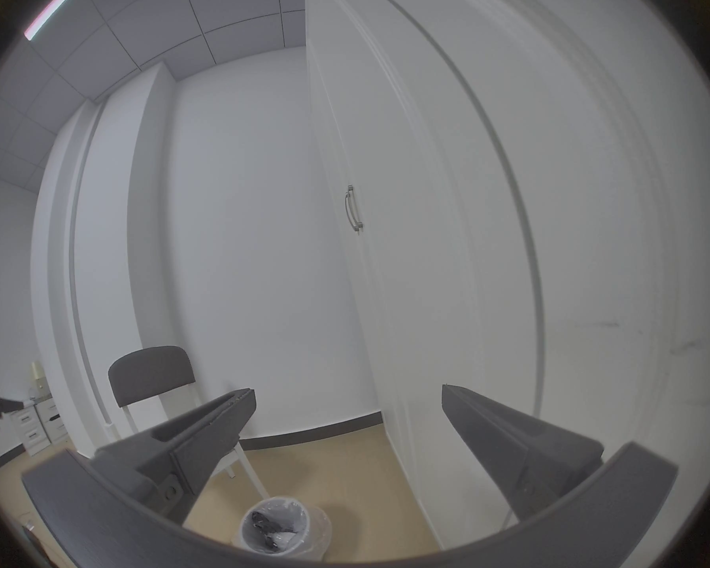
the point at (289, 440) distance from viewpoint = 101 centimetres
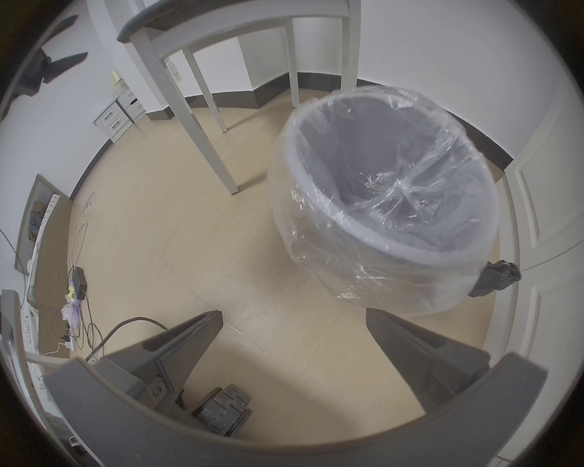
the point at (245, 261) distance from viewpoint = 34 centimetres
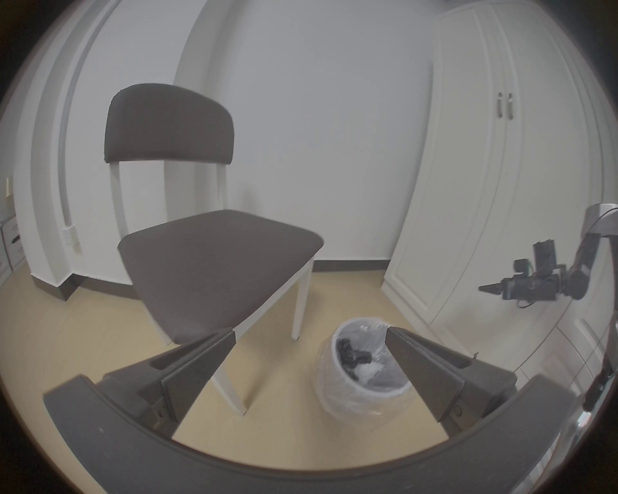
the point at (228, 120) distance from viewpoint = 42 centimetres
